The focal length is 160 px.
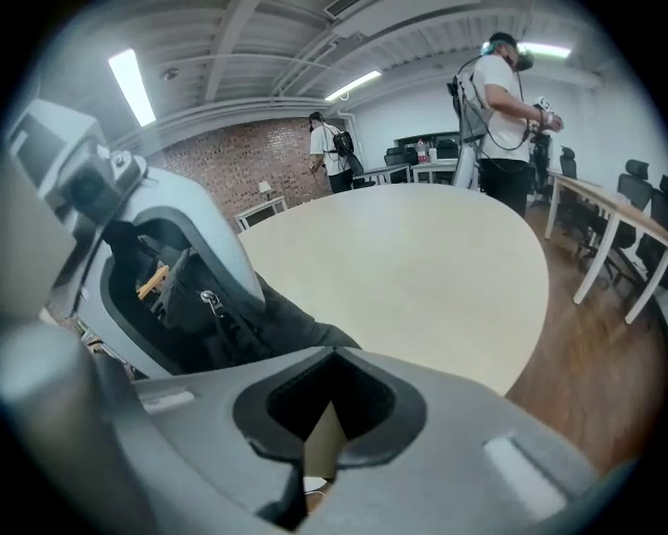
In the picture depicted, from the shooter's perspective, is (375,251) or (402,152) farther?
(402,152)

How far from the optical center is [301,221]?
0.568 m

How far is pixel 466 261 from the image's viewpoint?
0.176m

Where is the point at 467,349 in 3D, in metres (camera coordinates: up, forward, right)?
(-0.066, 0.098, 0.107)

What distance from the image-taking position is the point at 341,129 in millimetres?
3566

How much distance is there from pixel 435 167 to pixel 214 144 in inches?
135.02

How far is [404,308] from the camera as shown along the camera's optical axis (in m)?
0.154

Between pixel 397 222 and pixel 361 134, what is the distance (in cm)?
484.4

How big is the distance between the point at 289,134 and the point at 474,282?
13.478 ft

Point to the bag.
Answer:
(241, 324)

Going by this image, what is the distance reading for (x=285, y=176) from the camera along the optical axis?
3.005m

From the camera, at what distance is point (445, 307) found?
138 mm

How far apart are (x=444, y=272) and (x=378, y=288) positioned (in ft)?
0.288

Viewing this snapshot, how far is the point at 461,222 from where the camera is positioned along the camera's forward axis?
0.259 m

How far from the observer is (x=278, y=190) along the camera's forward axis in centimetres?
299.5

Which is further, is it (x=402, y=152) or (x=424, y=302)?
(x=402, y=152)

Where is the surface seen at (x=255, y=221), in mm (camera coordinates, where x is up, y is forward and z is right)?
(943, 2838, -1589)

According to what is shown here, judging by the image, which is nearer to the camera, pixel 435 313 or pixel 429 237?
pixel 435 313
